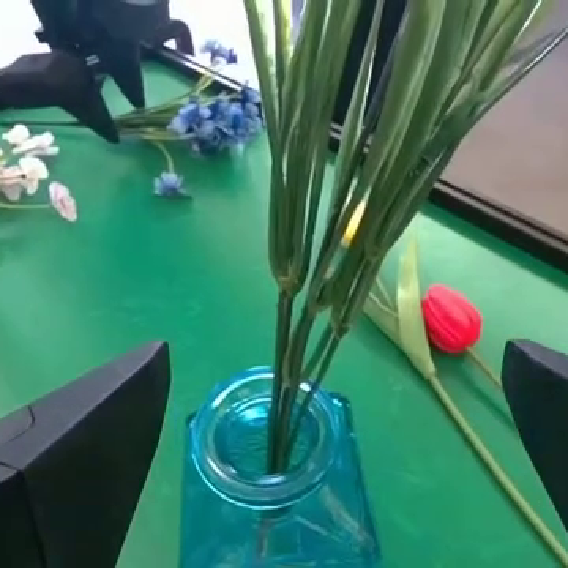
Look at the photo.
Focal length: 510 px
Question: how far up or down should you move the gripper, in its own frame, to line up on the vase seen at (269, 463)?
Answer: It's 55 mm down.

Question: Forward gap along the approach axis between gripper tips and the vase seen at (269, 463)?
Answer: Roughly 34 mm ahead of the tips.

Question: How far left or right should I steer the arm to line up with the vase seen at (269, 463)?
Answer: It's 21 mm to the left.

